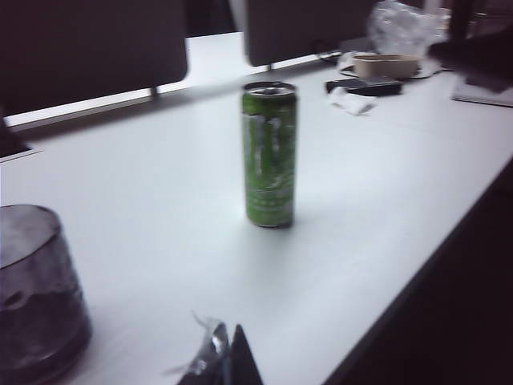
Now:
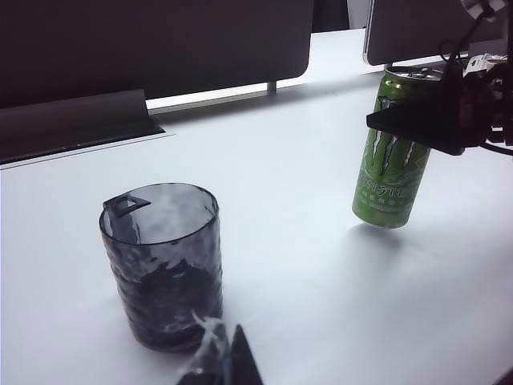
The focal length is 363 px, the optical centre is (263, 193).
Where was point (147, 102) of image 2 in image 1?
[8, 118]
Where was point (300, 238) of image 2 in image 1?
[179, 243]
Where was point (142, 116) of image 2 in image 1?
[3, 134]
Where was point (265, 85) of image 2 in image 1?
[148, 91]
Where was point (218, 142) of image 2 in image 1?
[93, 154]
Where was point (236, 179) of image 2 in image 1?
[112, 191]
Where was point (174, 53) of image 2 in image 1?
[34, 63]
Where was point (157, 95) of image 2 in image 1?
[18, 110]
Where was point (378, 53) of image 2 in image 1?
[258, 55]
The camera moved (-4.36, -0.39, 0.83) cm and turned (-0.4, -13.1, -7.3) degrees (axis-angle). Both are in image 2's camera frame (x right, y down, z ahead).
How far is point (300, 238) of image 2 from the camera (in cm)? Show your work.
In image 1: (179, 243)
Lens distortion: small
With the camera's turn undone = (179, 243) rotated by (0.4, 13.1, 7.3) degrees = (258, 234)
Disparity in x = 258 - 300 = -42 px
Pixels from centre = 258 - 263 = -5 px
Depth = (focal length * move right - pixels from centre * move ahead) / disparity = (363 * (-4.36) - (-5) * 0.83) / (-42) = (-1582.68 - (-4.15)) / (-42) = -1578.53 / (-42) = 37.6 cm
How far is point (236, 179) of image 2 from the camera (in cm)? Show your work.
In image 1: (112, 191)
Lens distortion: small
With the camera's turn undone = (112, 191) rotated by (0.4, 13.1, 7.3) degrees = (204, 176)
Disparity in x = 204 - 236 = -32 px
Pixels from centre = 204 - 263 = -59 px
Depth = (focal length * move right - pixels from centre * move ahead) / disparity = (363 * (-4.36) - (-59) * 0.83) / (-32) = (-1582.68 - (-48.97)) / (-32) = -1533.71 / (-32) = 47.9 cm
